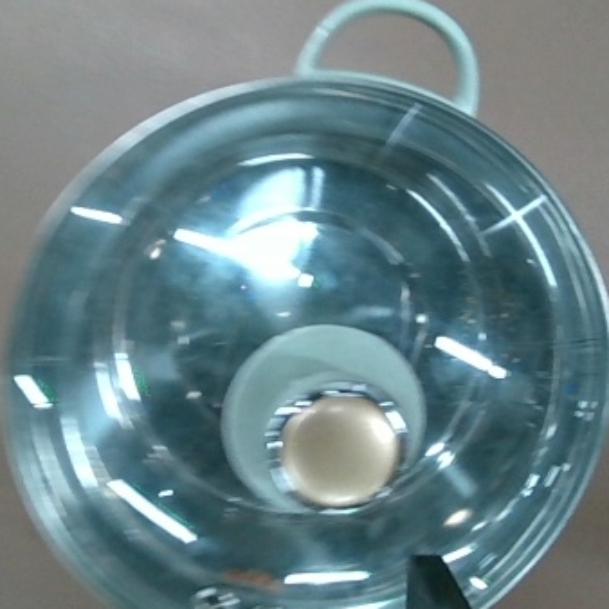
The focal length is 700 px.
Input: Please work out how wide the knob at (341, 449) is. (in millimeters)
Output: 36 mm.
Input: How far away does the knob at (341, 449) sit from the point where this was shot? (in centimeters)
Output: 21.3 cm.
